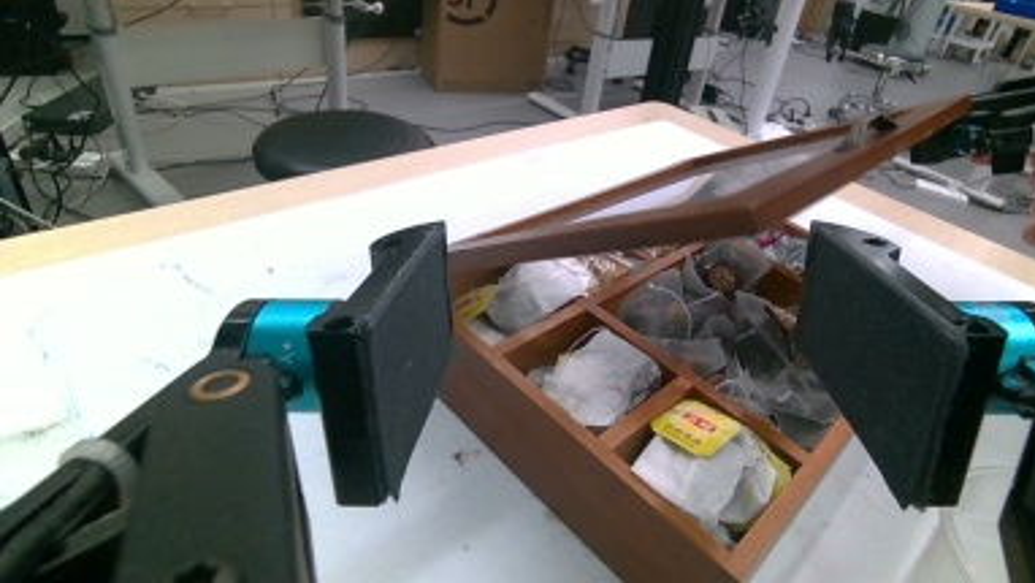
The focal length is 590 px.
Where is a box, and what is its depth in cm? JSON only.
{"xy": [483, 47], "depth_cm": 268.4}
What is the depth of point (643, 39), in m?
2.509
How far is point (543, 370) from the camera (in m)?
0.280
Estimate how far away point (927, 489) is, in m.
0.077
